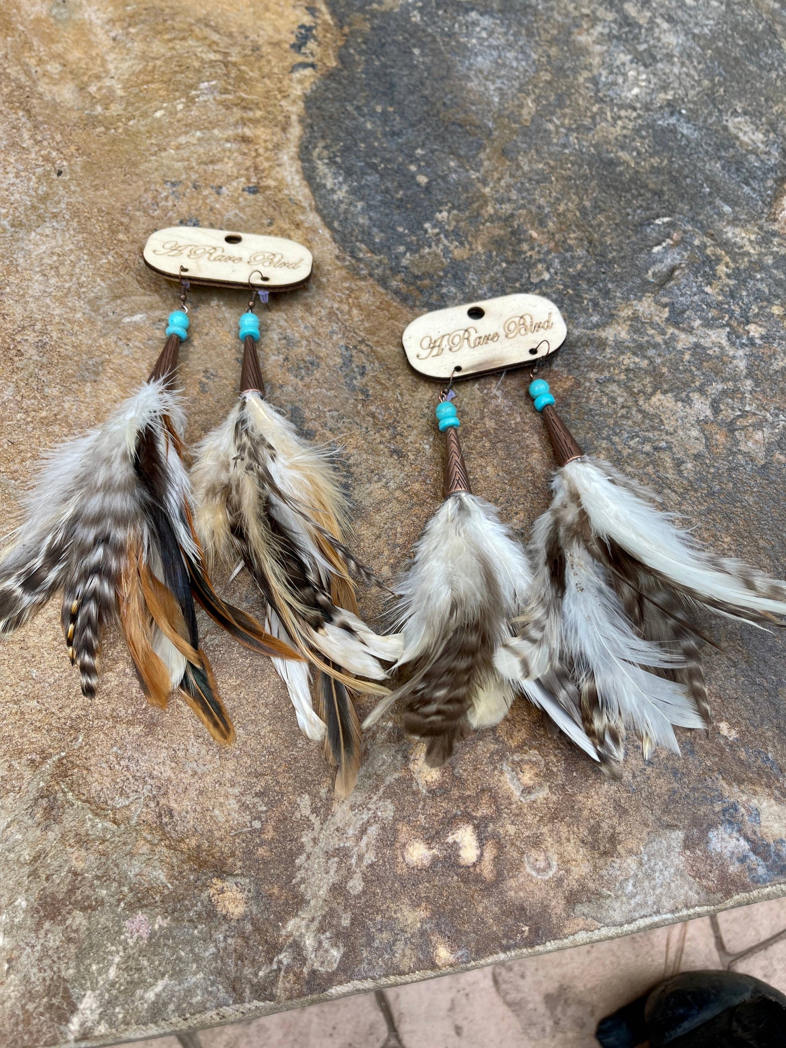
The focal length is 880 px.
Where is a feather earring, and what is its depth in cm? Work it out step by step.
Location: (292, 557)
Endpoints: (251, 301), (351, 787)
Apparent size = √((351 - 251)² + (787 - 301)²) = 496 px
Real size ≈ 13.9 cm
Depth = focal length × real size / apparent size = 880 × 13.9 / 496 = 24.7 cm
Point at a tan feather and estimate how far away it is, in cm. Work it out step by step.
Location: (141, 633)
Endpoints: (132, 549), (161, 708)
Apparent size = √((161 - 132)² + (708 - 549)²) = 162 px
Real size ≈ 4.3 cm
Depth = focal length × real size / apparent size = 880 × 4.3 / 162 = 23.4 cm
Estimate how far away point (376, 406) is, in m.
0.278
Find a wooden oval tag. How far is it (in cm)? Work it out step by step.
Location: (228, 259)
Endpoints: (144, 248), (310, 267)
Apparent size = √((310 - 144)² + (267 - 248)²) = 167 px
Real size ≈ 5.4 cm
Depth = focal length × real size / apparent size = 880 × 5.4 / 167 = 28.5 cm
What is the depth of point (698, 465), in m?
0.270
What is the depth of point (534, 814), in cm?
22.3
